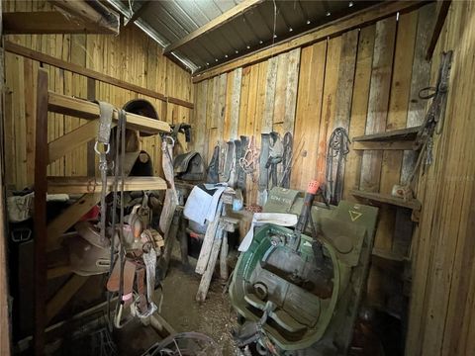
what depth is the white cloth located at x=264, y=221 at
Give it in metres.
1.45
